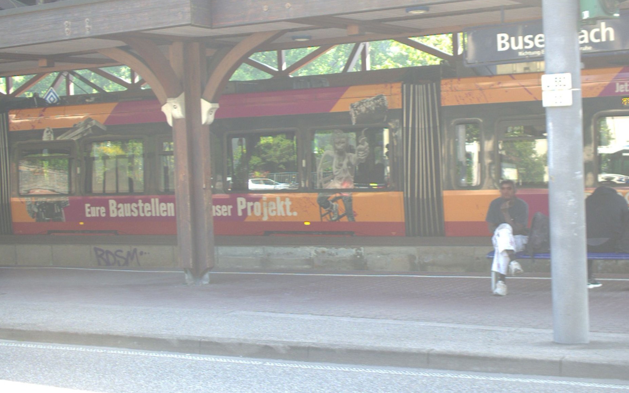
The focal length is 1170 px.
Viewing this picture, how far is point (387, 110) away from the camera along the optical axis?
22205 millimetres

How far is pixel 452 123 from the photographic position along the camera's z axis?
70.9 ft

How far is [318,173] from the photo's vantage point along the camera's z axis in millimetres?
23065

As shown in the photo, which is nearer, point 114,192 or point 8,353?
point 8,353

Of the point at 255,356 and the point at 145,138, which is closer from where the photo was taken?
the point at 255,356

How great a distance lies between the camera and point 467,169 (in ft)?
70.5

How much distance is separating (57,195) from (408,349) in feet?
62.0

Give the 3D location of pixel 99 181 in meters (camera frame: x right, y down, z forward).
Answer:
(-4.85, -0.34, 26.27)

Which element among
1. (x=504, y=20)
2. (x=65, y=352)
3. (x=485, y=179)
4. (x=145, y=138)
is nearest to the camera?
(x=65, y=352)

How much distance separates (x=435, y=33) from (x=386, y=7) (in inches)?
119

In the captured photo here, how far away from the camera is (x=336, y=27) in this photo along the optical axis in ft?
42.6

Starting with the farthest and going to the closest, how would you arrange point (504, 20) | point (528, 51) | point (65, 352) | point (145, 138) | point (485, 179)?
point (145, 138)
point (485, 179)
point (504, 20)
point (528, 51)
point (65, 352)

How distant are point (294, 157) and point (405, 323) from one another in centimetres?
1538

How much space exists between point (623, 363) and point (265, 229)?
1563 cm

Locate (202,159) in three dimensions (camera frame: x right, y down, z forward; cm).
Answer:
(-143, -46, 1487)

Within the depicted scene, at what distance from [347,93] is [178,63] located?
806cm

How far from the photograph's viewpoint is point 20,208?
27.5m

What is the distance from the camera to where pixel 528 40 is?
12.4 meters

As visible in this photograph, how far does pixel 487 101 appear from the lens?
833 inches

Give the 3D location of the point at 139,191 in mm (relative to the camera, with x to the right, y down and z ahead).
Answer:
(-3919, -111, 26113)

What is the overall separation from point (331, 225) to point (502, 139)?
13.0 ft

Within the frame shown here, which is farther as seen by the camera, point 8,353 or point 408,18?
point 408,18

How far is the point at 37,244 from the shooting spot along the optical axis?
24305 mm
